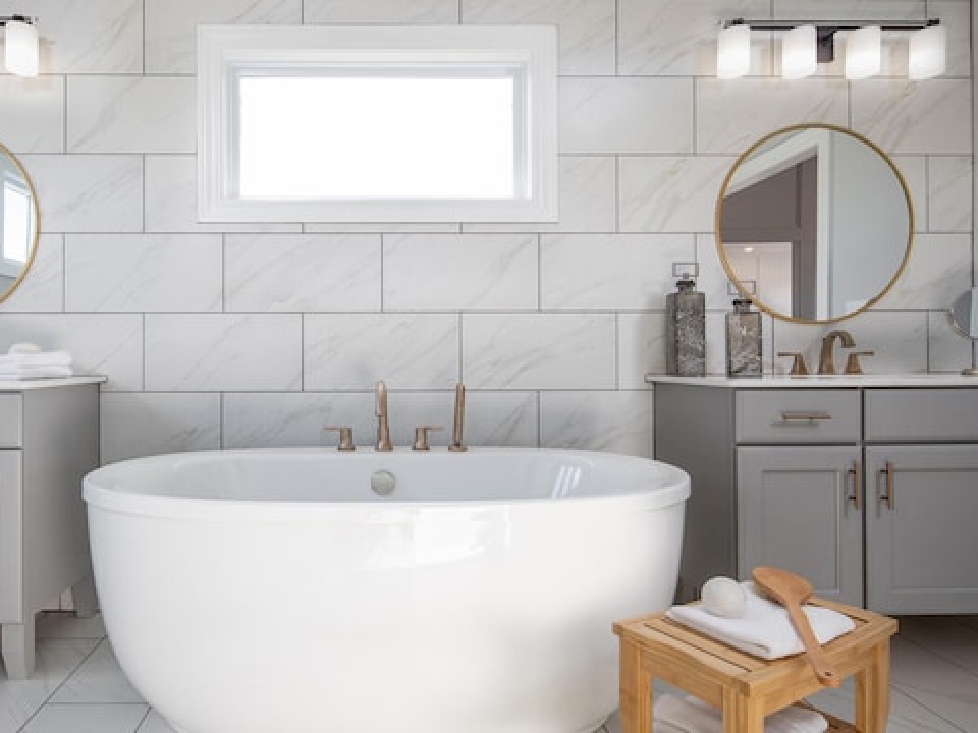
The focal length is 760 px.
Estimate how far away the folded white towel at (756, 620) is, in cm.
138.4
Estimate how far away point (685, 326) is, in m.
2.594
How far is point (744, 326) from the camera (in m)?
2.545
